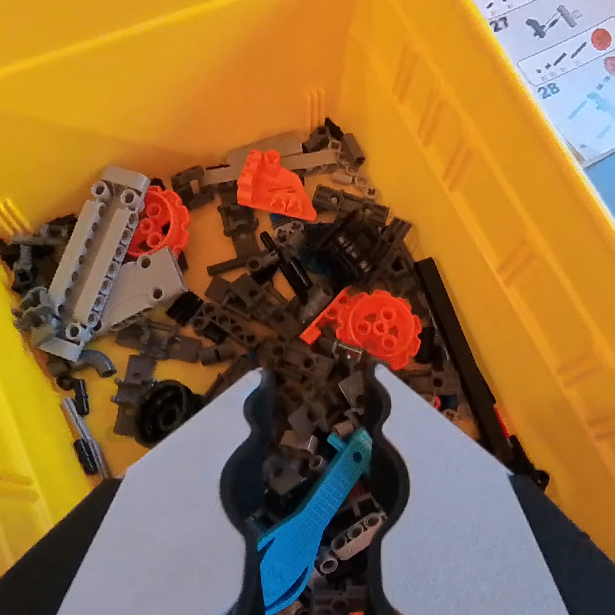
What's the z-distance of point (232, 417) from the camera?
Somewhere near 10.9 cm.

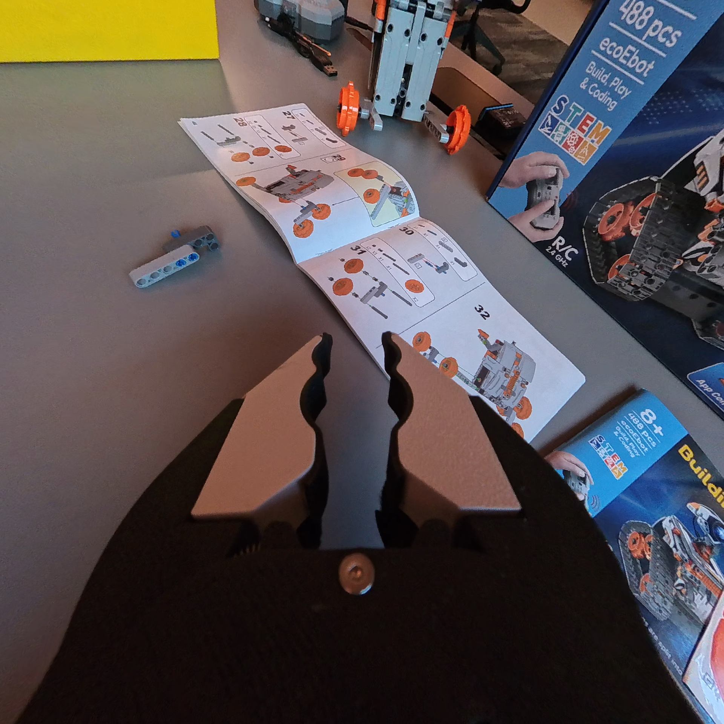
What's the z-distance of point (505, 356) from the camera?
Somewhere near 21.3 cm.

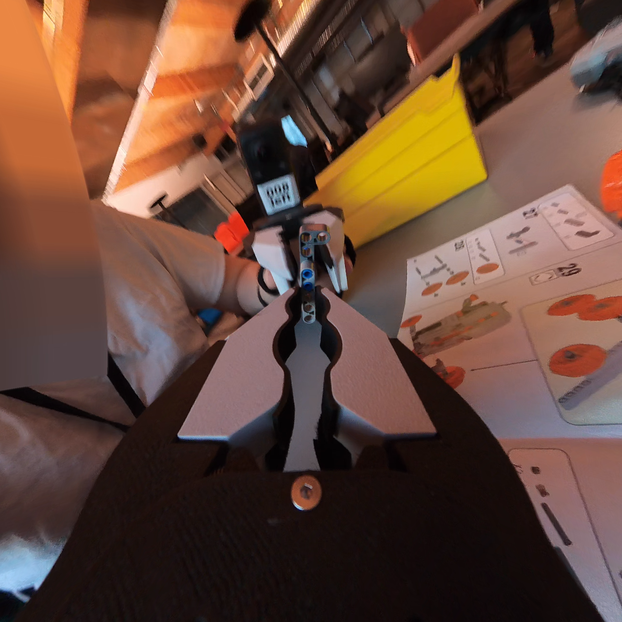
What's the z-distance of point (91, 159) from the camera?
Somewhere near 343.7 cm.

